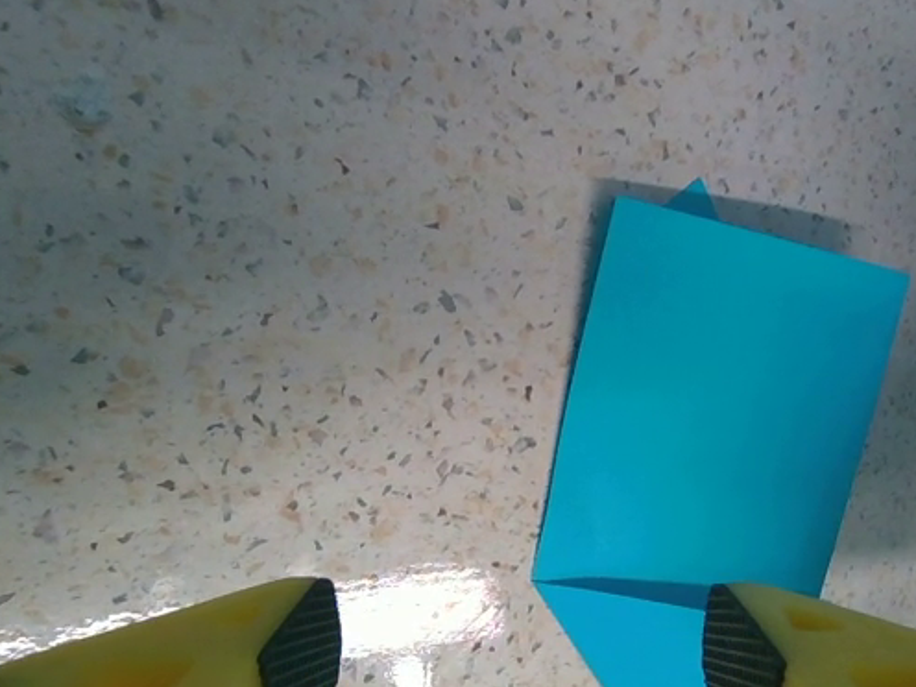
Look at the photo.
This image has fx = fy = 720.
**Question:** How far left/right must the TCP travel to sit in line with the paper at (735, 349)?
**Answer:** Right 5.5 centimetres.

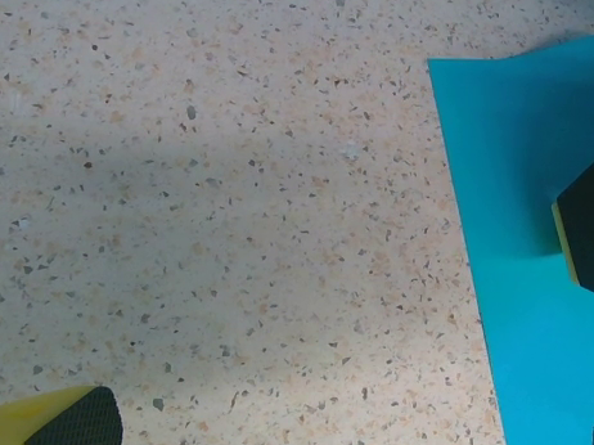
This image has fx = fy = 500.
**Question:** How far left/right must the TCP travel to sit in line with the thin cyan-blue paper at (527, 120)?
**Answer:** Right 8.1 centimetres.

